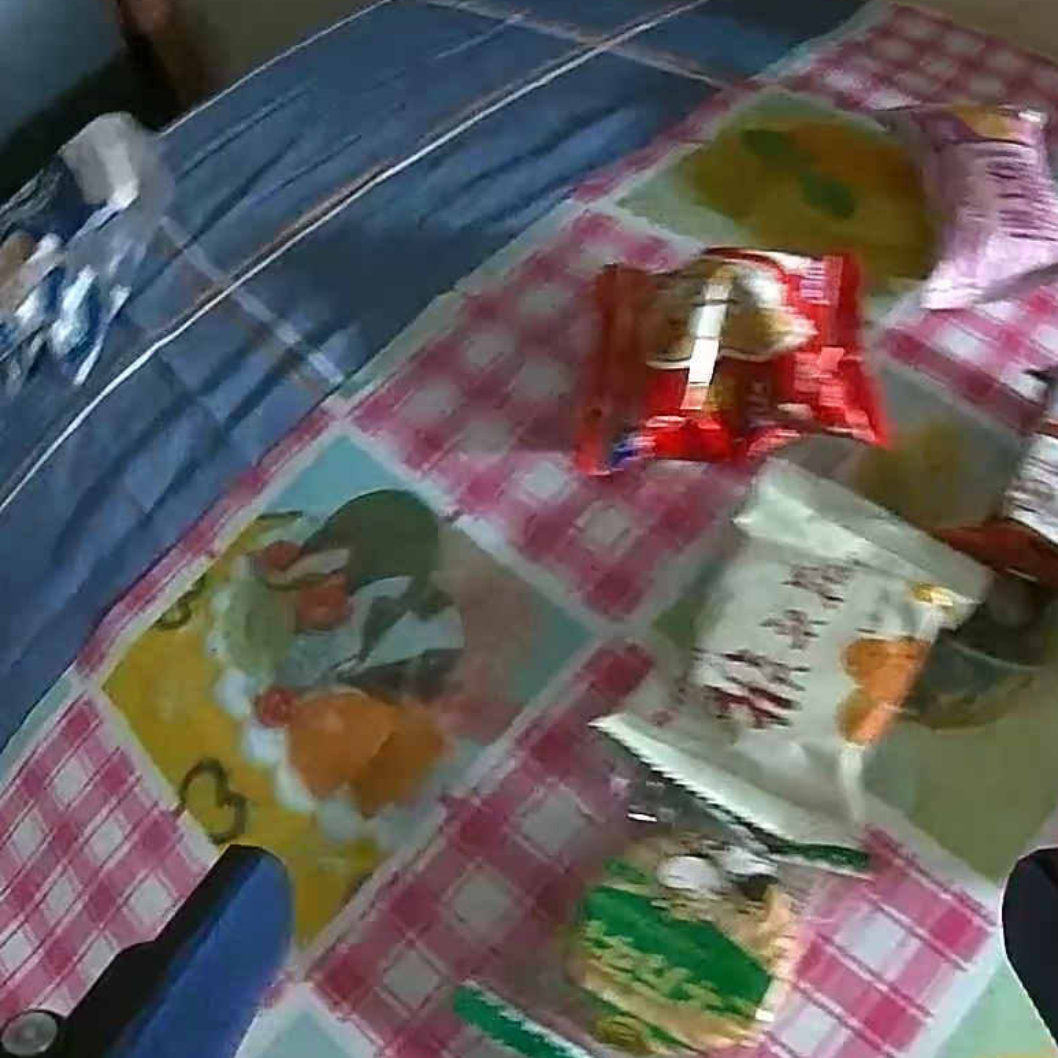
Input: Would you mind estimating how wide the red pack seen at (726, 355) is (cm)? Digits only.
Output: 7.7
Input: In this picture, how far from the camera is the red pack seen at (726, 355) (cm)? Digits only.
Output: 21.7
